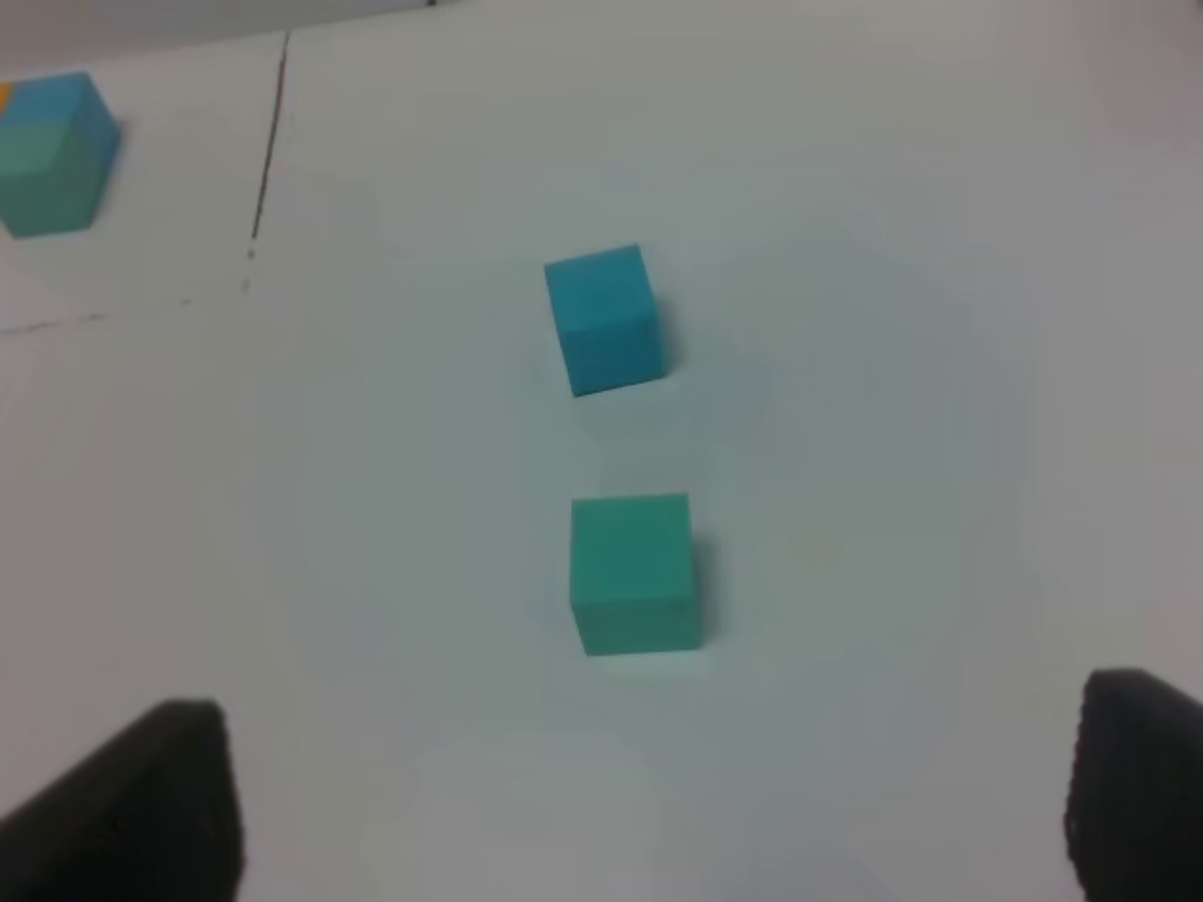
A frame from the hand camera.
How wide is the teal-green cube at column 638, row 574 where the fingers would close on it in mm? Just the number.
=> 41
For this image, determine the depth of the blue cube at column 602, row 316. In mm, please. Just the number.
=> 441
